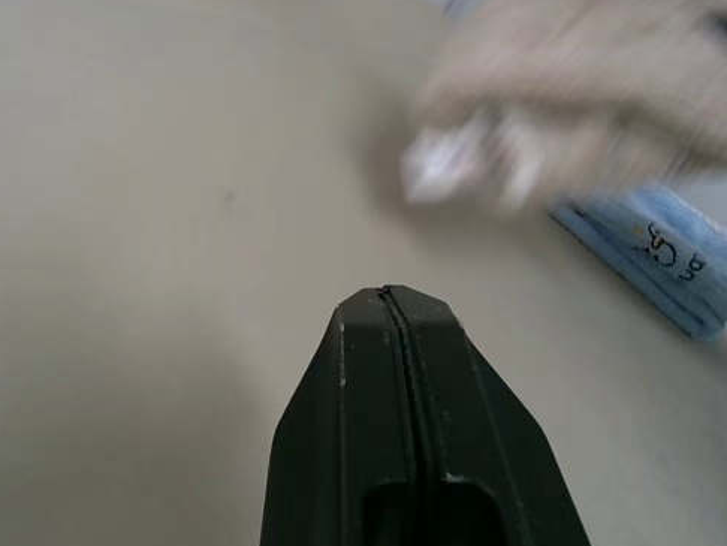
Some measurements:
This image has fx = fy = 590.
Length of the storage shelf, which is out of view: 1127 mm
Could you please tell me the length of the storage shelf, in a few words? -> 1127 mm
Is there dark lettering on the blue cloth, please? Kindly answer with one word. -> Yes
Compute the depth of pixel (430, 349) in camera coordinates. -> 7.2 centimetres.
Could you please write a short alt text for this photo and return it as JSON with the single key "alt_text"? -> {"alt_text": "A closed black gripper above a pale surface, with a blurry beige fabric-like item and a folded blue cloth at the right"}
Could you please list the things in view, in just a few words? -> Black gripper, blue cloth, blurry beige item, pale surface
